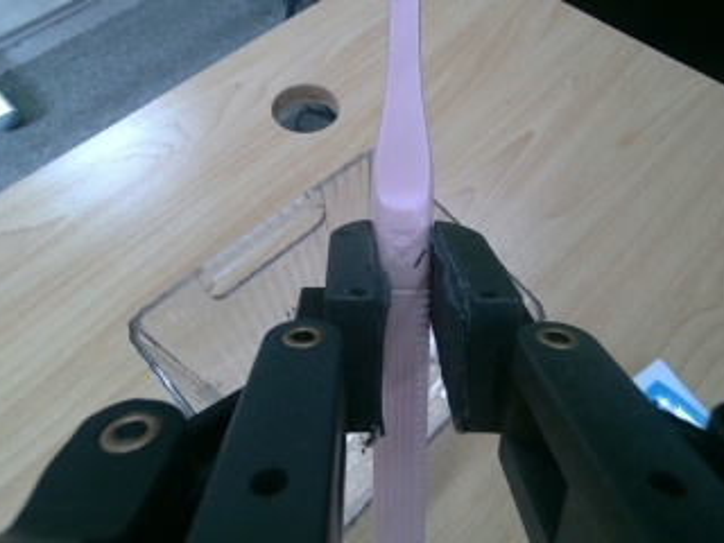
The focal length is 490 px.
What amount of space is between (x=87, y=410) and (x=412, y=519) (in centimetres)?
20.5

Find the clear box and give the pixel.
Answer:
[231, 281]

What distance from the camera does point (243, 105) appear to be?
35.5 cm

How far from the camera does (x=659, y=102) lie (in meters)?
0.364

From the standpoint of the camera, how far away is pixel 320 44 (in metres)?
0.388

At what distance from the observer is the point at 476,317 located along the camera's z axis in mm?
80

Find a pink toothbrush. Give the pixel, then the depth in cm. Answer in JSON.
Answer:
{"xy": [406, 170], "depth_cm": 10.1}

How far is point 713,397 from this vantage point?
0.259 m

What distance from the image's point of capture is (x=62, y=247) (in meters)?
0.297

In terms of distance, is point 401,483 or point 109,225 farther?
point 109,225

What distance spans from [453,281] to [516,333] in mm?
16

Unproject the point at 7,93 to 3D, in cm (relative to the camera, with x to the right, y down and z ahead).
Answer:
(-83.8, -42.1, 117.0)

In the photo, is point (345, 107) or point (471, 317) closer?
point (471, 317)

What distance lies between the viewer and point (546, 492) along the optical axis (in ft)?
0.234

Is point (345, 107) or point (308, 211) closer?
point (308, 211)

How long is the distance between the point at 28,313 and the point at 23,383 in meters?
0.041

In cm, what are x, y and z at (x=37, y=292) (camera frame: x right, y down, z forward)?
(-18.6, 1.2, 28.3)

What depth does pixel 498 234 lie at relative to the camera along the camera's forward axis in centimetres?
30.6

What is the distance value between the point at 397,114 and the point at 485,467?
19.7cm
